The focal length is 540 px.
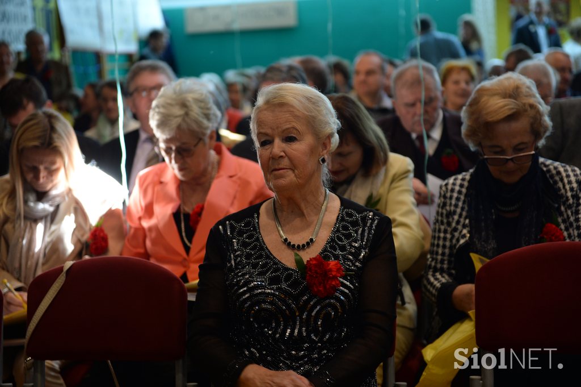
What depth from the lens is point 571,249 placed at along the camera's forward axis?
1771 millimetres

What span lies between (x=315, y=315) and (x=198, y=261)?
96 cm

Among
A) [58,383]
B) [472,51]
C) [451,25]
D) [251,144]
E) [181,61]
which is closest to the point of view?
[58,383]

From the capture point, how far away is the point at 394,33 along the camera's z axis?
368 inches

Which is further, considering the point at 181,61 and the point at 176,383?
the point at 181,61

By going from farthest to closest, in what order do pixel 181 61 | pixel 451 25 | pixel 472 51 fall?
pixel 181 61 > pixel 451 25 > pixel 472 51

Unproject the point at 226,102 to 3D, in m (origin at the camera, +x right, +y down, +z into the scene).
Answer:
(-0.61, -0.86, 5.12)

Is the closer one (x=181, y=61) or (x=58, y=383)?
(x=58, y=383)

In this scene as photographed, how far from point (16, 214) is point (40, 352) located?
94 cm

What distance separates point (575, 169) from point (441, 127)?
4.26 feet

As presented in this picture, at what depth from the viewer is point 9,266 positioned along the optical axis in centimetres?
259

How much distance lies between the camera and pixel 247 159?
2918 millimetres

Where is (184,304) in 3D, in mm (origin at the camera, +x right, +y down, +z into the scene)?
(-376, 395, 1927)

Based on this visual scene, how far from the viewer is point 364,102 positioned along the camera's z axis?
469 centimetres

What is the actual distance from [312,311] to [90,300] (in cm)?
81

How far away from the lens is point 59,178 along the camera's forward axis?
268 cm

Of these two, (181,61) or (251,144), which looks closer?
(251,144)

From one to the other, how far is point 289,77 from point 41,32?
12.6ft

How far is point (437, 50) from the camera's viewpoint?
19.7 feet

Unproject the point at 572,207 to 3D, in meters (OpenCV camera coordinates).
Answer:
(1.12, 0.06, 2.16)

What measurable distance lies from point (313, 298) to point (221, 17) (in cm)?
985

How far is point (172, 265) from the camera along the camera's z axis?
8.46ft

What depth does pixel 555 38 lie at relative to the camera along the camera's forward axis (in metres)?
6.41
